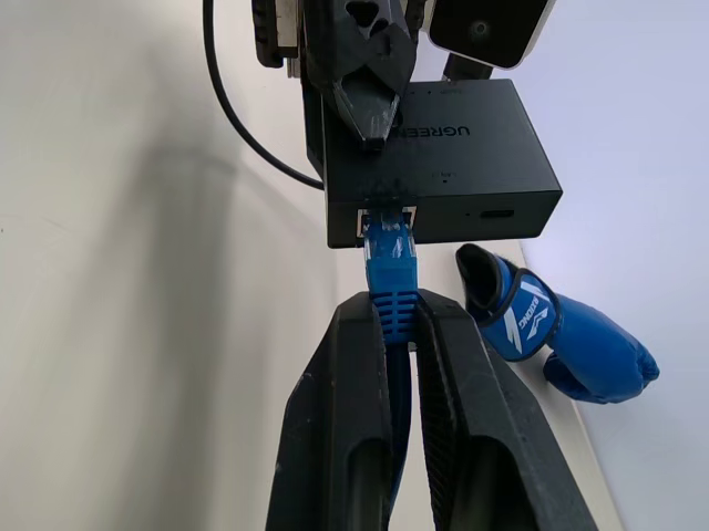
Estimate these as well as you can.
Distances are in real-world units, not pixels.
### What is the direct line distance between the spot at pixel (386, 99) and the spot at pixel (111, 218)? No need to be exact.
152 millimeters.

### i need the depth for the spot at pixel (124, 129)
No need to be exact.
232 millimeters.

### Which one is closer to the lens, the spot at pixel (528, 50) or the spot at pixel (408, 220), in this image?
The spot at pixel (408, 220).

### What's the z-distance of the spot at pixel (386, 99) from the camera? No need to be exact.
108 millimeters.

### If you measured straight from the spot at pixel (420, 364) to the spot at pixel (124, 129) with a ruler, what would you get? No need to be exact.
217 millimeters.

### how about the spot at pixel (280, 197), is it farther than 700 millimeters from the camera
No.

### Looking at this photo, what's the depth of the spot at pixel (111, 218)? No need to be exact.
201 millimeters.

